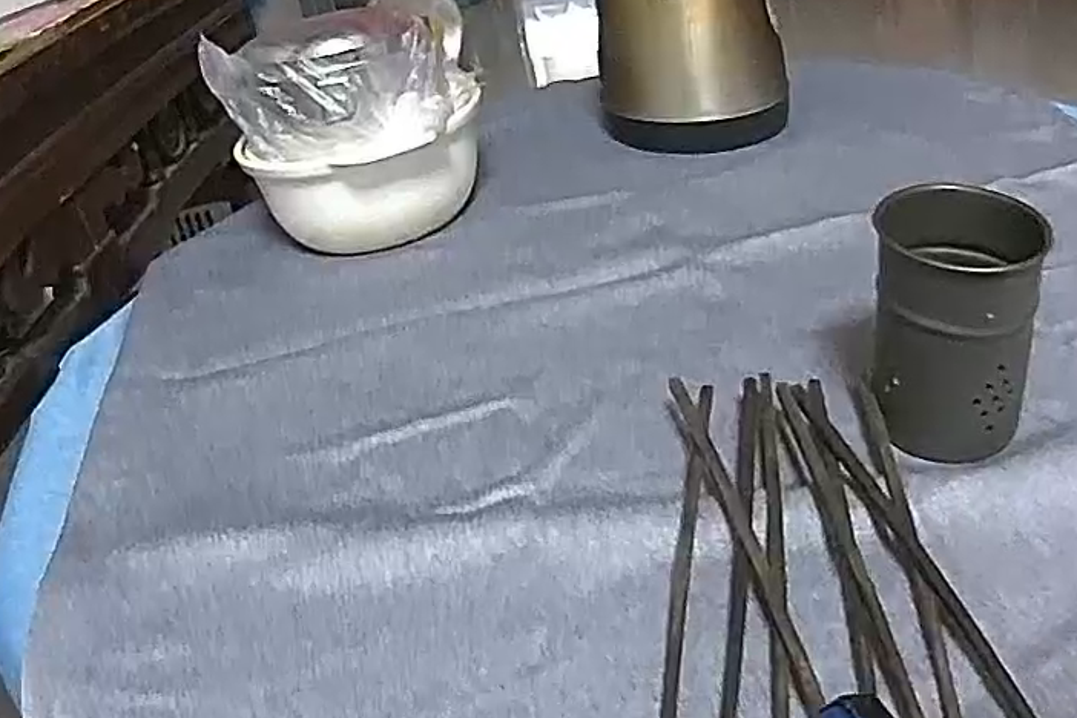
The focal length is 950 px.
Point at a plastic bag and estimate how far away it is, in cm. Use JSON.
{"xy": [345, 88], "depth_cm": 58.3}
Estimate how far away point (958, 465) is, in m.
0.361
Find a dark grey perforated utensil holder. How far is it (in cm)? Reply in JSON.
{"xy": [959, 296], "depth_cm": 32.0}
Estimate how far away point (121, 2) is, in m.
0.739
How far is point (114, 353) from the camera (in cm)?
62.7
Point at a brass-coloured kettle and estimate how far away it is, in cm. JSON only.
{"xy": [688, 40], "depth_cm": 63.2}
